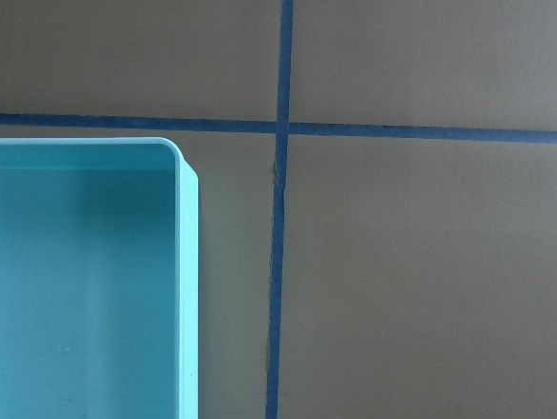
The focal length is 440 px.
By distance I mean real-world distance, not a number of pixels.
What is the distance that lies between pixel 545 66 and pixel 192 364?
392mm

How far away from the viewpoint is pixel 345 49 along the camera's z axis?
385mm

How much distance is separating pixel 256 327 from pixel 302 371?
55mm

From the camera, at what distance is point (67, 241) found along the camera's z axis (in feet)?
1.25

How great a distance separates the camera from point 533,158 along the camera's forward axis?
383 millimetres

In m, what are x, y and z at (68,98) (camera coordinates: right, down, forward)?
(-0.182, -0.096, 0.386)

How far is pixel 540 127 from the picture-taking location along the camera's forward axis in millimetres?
383

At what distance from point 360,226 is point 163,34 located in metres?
0.24

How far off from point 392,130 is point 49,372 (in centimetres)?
36.1

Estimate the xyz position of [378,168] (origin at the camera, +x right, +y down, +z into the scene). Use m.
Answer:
(0.087, -0.036, 0.384)

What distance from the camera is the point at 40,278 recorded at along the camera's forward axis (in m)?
0.38

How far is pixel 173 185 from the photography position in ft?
1.25

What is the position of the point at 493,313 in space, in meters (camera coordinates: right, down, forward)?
(0.187, 0.090, 0.383)

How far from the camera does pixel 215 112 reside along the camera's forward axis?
1.263 feet

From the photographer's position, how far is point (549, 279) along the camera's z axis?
0.38 metres

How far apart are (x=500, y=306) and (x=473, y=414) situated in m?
0.10

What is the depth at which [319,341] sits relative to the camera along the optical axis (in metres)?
0.38

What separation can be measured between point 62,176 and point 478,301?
0.37 m
